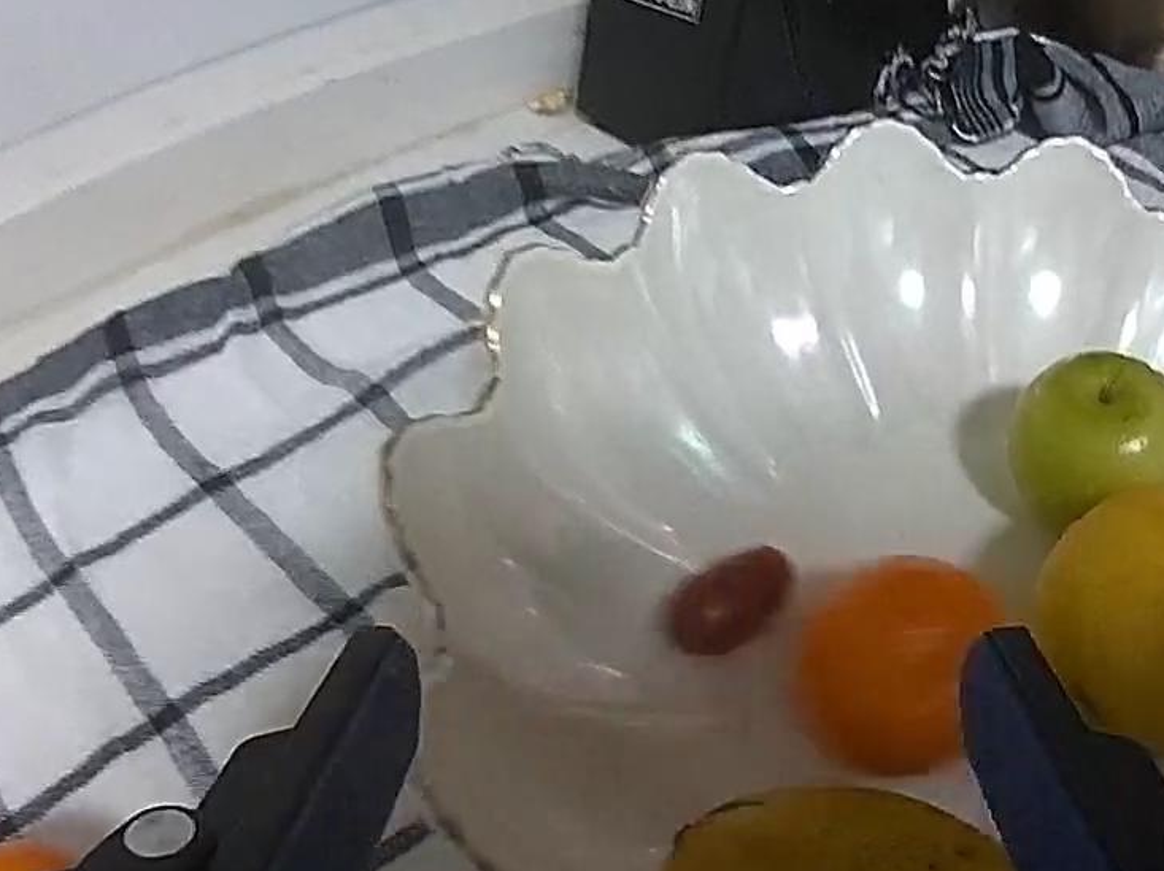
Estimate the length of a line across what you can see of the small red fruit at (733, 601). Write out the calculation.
Actual size ≈ 3.3 cm
Edge pixels: (669, 638), (793, 567)
Size in pixels = √((793 - 669)² + (638 - 567)²) = 143 px
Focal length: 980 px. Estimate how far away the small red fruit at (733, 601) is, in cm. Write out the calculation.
Distance = focal length · actual size / size in pixels = 980 · 3.3 / 143 = 22.6 cm
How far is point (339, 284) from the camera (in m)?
0.32
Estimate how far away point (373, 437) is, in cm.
27.4
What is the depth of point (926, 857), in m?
0.15
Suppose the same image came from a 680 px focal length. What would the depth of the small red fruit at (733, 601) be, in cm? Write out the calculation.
Distance = focal length · actual size / size in pixels = 680 · 3.3 / 143 = 15.7 cm
